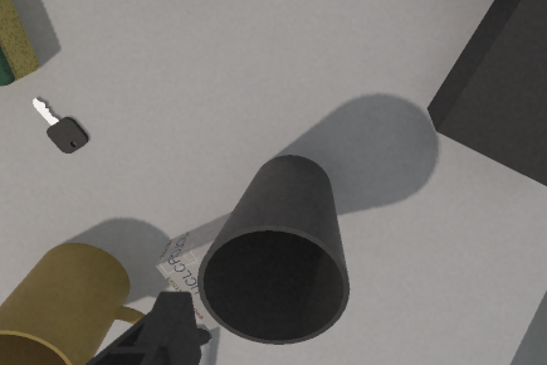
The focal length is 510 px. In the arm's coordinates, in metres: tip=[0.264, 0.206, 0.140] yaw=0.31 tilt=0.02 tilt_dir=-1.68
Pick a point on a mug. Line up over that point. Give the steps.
Mug: at (58, 319)
Spot straight below the gripper: (360, 66)
Offset right in the picture ≈ -0.183 m
Offset up in the picture ≈ -0.137 m
Picture right, in the arm's axes = (cos(yaw), sin(yaw)) = (cos(0.31), sin(0.31)) = (0.952, 0.305)
Picture up, in the arm's axes = (-sin(yaw), cos(yaw)) = (-0.305, 0.952)
Move = offset right × picture right + offset up × picture up = -0.183 × (0.952, 0.305) + (-0.137) × (-0.305, 0.952) = (-0.132, -0.186) m
New position = tip + move = (0.264, 0.206) + (-0.132, -0.186) = (0.132, 0.020) m
Length of the move = √((-0.132)² + (-0.186)²) = 0.228 m
Already lined up (within 0.02 m)? 0.228 ≥ 0.02, so no
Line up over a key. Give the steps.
Key: at (62, 130)
Spot straight below the gripper: (360, 66)
Offset right in the picture ≈ -0.189 m
Offset up in the picture ≈ -0.040 m
Picture right, in the arm's axes = (cos(yaw), sin(yaw)) = (cos(0.31), sin(0.31)) = (0.952, 0.305)
Picture up, in the arm's axes = (-sin(yaw), cos(yaw)) = (-0.305, 0.952)
Move = offset right × picture right + offset up × picture up = -0.189 × (0.952, 0.305) + (-0.040) × (-0.305, 0.952) = (-0.168, -0.096) m
New position = tip + move = (0.264, 0.206) + (-0.168, -0.096) = (0.096, 0.110) m
Length of the move = √((-0.168)² + (-0.096)²) = 0.193 m
Already lined up (within 0.02 m)? 0.193 ≥ 0.02, so no
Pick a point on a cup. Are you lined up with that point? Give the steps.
Cup: at (278, 266)
Spot straight below the gripper: (360, 66)
Offset right in the picture ≈ -0.051 m
Offset up in the picture ≈ -0.114 m
Picture right, in the arm's axes = (cos(yaw), sin(yaw)) = (cos(0.31), sin(0.31)) = (0.952, 0.305)
Picture up, in the arm's axes = (-sin(yaw), cos(yaw)) = (-0.305, 0.952)
Move = offset right × picture right + offset up × picture up = -0.051 × (0.952, 0.305) + (-0.114) × (-0.305, 0.952) = (-0.014, -0.124) m
New position = tip + move = (0.264, 0.206) + (-0.014, -0.124) = (0.250, 0.082) m
Length of the move = √((-0.014)² + (-0.124)²) = 0.125 m
Lined up (within 0.02 m)? 0.125 ≥ 0.02, so no
